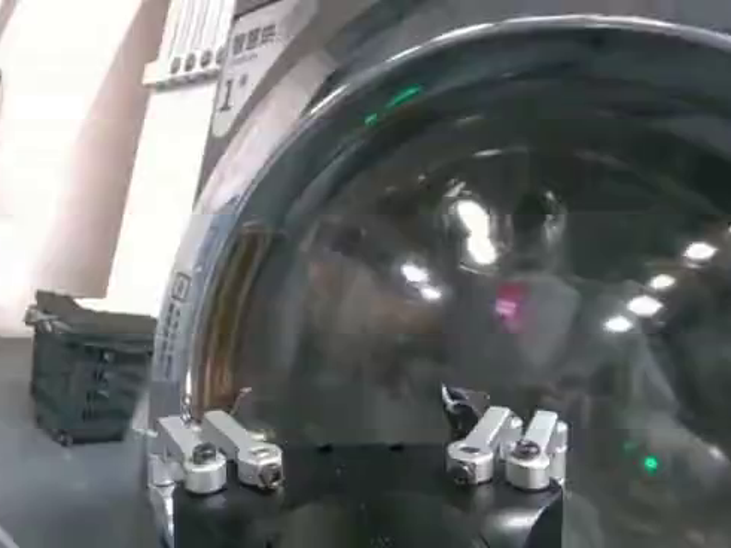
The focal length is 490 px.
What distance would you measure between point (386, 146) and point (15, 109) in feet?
4.51

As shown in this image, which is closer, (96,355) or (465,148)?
(465,148)

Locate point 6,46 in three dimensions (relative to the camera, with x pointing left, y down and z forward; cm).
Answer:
(93.9, -59.5, 122.2)

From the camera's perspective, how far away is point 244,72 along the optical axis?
0.47 metres

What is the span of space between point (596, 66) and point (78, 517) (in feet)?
4.49

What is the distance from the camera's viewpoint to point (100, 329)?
143.8cm

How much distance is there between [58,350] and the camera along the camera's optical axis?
4.728 feet

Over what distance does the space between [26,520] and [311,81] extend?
1.24 meters

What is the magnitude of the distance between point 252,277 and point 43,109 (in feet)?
4.37

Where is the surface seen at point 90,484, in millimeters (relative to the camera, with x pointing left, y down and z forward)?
(758, 579, 1284)

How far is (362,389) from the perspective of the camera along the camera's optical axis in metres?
0.42

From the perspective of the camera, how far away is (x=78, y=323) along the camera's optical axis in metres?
1.41

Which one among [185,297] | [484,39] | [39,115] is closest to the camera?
[484,39]

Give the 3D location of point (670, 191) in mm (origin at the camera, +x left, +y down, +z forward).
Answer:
(-192, -52, 325)

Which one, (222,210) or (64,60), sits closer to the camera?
(222,210)

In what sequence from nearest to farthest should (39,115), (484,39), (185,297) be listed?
(484,39) → (185,297) → (39,115)

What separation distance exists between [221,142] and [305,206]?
139 millimetres

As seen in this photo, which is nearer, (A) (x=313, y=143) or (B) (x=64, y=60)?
(A) (x=313, y=143)

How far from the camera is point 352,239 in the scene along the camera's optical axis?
41.3cm

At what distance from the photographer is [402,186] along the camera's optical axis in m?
0.40

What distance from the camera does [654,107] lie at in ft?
0.98

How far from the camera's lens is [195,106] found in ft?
6.01

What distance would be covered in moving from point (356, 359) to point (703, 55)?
0.30 metres
